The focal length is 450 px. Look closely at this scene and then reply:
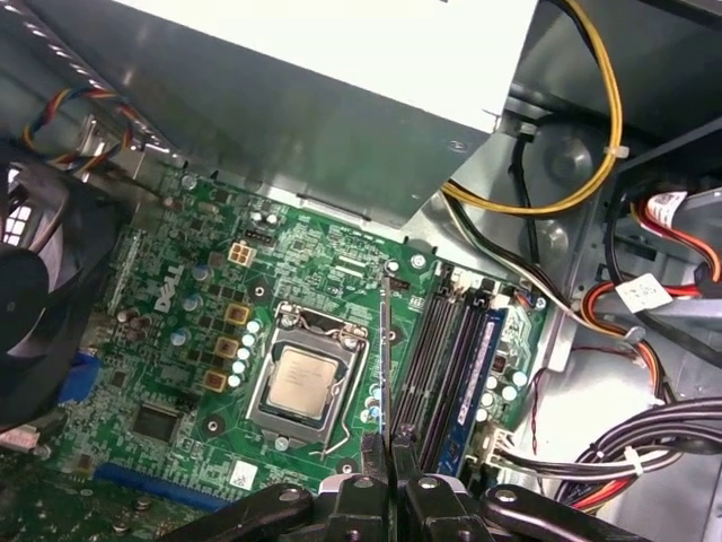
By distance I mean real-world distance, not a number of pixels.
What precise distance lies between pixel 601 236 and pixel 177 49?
0.240m

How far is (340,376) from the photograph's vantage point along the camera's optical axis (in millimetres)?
236

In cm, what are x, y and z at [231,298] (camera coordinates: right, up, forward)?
(-6.9, -1.2, 24.1)

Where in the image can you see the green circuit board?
(327, 243)

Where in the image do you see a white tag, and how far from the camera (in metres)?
(644,293), 0.179 metres

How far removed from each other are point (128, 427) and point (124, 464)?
19 millimetres

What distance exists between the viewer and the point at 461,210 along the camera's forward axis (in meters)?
0.239

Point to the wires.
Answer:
[689, 243]

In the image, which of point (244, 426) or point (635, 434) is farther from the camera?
point (244, 426)

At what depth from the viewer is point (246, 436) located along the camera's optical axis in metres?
0.237

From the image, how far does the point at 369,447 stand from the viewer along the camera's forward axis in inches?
5.46

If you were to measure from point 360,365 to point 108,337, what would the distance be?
0.133 m

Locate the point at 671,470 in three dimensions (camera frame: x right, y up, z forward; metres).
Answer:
(0.192, -0.119, 0.272)

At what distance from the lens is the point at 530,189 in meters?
0.265

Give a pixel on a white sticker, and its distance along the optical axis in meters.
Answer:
(243, 473), 0.236 meters

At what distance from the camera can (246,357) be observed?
9.14 inches

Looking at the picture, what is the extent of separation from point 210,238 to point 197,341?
56mm

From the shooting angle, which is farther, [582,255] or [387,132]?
[582,255]

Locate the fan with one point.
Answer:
(34, 326)

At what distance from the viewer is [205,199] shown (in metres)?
0.243

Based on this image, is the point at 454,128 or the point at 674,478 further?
the point at 674,478

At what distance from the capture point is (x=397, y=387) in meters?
0.242
